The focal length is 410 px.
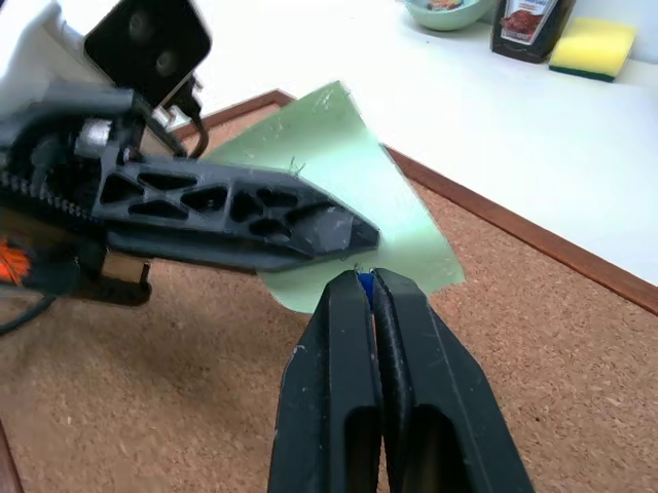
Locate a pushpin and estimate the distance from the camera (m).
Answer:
[362, 279], 0.092 m

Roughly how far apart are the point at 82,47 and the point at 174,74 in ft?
0.11

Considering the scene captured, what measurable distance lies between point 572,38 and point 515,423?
433mm

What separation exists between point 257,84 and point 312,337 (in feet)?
1.31

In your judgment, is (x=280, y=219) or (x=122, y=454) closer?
(x=280, y=219)

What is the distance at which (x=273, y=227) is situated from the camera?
10.6 cm

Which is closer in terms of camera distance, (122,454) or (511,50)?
(122,454)

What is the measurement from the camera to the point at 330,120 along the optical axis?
133 mm

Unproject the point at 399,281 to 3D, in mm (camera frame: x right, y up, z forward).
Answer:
(16, -7, 86)

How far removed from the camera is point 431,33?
0.52 meters

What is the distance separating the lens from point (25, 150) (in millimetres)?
99

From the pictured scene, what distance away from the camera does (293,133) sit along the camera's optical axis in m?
0.14

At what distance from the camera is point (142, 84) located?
0.449ft

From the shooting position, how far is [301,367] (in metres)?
0.07

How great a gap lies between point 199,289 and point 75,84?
0.418 ft

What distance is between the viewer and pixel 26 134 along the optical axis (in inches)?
3.91

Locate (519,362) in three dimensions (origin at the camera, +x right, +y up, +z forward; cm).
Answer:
(9.1, -5.3, 18.6)

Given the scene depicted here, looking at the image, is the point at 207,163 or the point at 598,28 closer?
the point at 207,163
